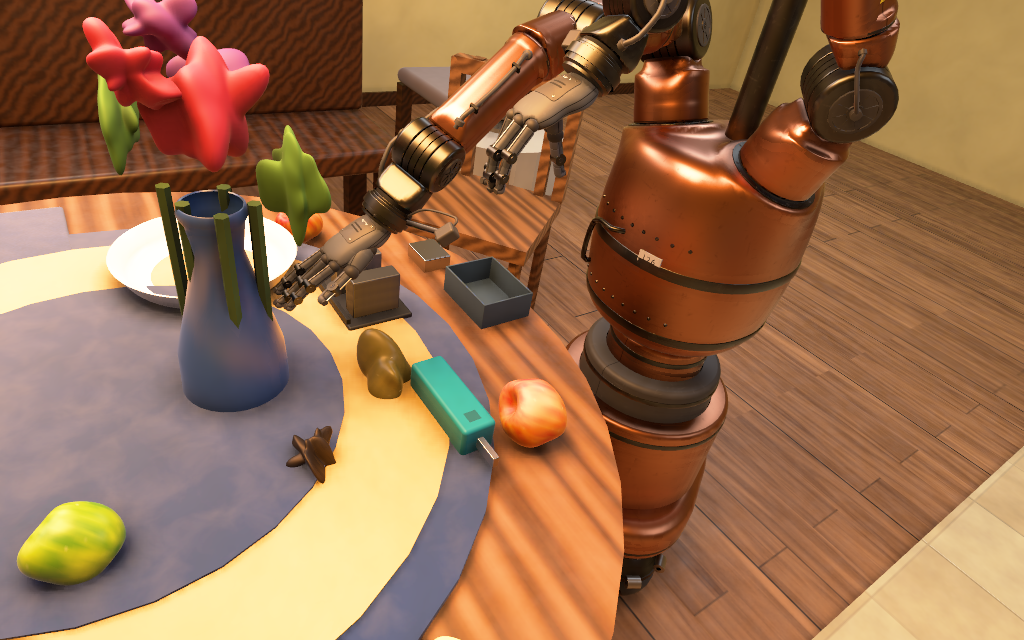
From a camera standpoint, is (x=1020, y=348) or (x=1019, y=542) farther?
(x=1020, y=348)

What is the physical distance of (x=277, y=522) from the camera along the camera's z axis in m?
0.666

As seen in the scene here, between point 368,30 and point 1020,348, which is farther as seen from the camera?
point 368,30

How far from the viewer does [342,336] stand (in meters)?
0.940

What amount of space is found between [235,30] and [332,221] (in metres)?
1.263

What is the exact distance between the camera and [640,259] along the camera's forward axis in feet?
3.489

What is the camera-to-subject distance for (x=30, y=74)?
1.828 meters

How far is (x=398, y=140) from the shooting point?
28.71 inches

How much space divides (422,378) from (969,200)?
5.007m

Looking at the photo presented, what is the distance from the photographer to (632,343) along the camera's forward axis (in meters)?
1.264

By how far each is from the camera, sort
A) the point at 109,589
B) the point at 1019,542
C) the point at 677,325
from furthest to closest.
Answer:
the point at 1019,542 > the point at 677,325 > the point at 109,589

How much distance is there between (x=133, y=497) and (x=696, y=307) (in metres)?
0.862

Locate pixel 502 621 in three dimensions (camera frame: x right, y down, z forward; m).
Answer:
(-0.010, 0.312, 0.632)

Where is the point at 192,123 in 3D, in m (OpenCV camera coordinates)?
(-0.286, -0.176, 0.546)

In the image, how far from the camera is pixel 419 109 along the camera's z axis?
418.3 cm

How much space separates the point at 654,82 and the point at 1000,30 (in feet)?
15.822

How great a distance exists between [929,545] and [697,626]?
811mm

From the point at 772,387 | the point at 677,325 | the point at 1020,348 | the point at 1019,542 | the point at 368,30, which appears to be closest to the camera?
the point at 677,325

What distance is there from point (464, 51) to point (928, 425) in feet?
11.689

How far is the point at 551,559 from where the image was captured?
69.8 centimetres

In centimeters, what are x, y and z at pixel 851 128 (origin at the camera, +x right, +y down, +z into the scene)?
(48.1, -27.1, 86.4)

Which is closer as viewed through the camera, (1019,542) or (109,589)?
(109,589)

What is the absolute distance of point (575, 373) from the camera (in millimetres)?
973
